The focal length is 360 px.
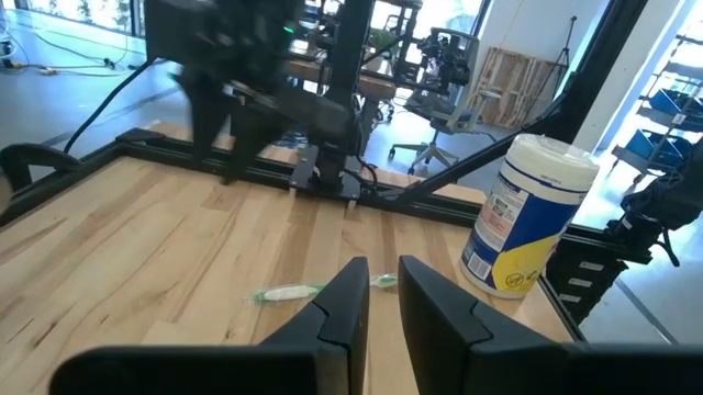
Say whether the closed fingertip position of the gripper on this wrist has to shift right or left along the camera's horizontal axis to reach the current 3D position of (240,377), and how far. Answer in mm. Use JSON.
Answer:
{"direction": "left", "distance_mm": 21}

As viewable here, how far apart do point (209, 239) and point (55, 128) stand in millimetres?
2570

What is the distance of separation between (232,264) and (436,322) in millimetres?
413

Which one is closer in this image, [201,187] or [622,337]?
[201,187]

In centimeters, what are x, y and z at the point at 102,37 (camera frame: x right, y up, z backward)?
(-286.2, 186.1, -401.1)

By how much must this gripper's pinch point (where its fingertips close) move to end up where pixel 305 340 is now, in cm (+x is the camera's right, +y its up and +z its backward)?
(-1.8, -0.4, 5.1)

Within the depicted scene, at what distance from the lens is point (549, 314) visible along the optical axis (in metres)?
0.496

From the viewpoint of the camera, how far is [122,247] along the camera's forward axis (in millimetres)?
429

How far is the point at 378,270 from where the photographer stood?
1.636ft

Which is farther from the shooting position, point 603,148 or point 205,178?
point 603,148

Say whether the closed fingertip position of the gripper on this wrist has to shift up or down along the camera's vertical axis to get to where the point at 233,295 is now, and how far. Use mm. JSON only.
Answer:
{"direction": "down", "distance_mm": 89}

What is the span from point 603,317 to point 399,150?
6.742 ft

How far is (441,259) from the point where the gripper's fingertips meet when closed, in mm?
470

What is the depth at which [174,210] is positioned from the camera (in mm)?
515

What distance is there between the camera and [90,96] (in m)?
2.863

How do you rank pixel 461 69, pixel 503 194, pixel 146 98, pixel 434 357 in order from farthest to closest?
pixel 146 98, pixel 461 69, pixel 503 194, pixel 434 357

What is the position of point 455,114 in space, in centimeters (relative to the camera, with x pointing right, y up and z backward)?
(77.8, 66.2, -272.5)

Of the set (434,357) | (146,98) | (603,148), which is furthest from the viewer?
(603,148)

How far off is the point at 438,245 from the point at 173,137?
20.91 inches

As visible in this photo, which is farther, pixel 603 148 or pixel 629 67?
pixel 603 148

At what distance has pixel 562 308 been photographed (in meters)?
0.508

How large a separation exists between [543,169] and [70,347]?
0.513 metres

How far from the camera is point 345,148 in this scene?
603 mm

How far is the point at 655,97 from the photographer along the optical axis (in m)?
3.616

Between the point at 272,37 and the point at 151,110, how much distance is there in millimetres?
3116

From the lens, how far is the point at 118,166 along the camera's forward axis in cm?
58.4

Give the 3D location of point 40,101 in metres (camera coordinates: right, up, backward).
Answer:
(-2.284, 0.725, -2.564)
